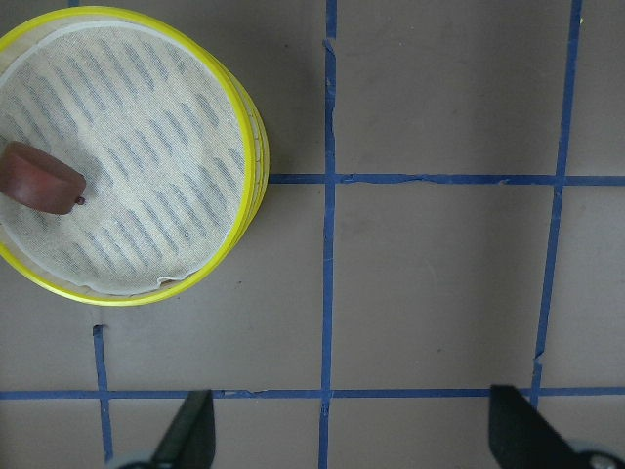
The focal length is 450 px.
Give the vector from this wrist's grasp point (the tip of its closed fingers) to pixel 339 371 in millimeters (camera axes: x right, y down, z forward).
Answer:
(16, 94, 343)

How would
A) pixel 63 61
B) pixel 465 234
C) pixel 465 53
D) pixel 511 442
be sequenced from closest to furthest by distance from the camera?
pixel 511 442
pixel 63 61
pixel 465 53
pixel 465 234

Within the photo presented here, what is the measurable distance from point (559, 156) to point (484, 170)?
77mm

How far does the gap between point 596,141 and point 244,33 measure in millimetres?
367

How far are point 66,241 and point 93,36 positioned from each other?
0.164 m

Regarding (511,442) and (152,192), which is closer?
(511,442)

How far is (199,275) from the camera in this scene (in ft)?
1.157

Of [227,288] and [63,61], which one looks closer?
[63,61]

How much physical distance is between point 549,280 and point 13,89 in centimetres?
53.2

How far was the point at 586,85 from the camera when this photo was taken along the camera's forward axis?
0.450m

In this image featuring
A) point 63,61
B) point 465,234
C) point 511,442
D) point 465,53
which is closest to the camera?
point 511,442

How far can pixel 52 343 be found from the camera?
1.606ft

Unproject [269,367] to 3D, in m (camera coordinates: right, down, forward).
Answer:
(-0.050, 0.147, 0.501)

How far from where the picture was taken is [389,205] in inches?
18.45

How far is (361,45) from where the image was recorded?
1.436ft

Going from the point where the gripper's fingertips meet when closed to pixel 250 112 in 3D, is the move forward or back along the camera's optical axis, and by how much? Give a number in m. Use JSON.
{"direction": "forward", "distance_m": 0.199}

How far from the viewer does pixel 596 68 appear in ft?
1.465

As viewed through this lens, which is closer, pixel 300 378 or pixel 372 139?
pixel 372 139

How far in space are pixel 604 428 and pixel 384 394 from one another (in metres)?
0.265

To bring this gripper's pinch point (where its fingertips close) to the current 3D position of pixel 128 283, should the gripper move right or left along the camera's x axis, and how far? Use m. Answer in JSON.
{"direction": "left", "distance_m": 0.166}

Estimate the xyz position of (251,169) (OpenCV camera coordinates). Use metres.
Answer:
(-0.047, -0.048, 0.337)

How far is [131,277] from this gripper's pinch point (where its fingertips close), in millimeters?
276

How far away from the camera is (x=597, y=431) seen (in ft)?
1.723

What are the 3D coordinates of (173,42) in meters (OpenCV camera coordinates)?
(-0.108, -0.146, 0.346)

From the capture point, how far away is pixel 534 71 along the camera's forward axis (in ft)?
1.463

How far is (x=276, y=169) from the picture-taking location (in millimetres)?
459

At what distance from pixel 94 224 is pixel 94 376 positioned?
21.3 cm
